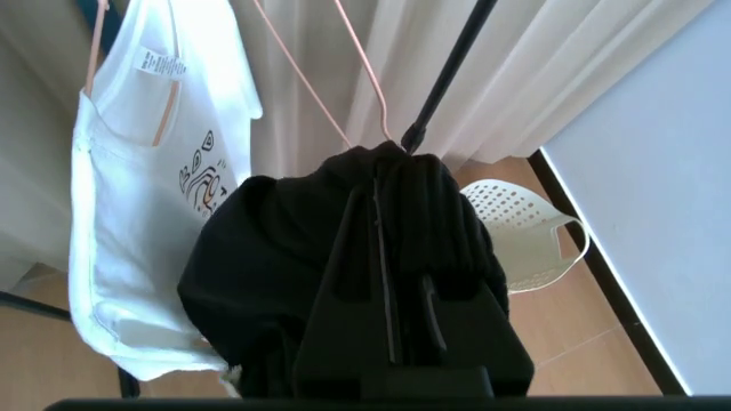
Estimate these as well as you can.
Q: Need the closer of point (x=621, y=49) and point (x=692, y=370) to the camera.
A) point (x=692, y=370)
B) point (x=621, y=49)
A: B) point (x=621, y=49)
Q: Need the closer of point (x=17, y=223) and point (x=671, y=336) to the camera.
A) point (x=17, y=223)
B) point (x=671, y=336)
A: A) point (x=17, y=223)
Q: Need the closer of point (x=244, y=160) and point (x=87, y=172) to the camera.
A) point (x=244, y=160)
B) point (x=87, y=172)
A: B) point (x=87, y=172)
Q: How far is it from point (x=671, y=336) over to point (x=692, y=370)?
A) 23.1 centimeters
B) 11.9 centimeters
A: B) 11.9 centimeters
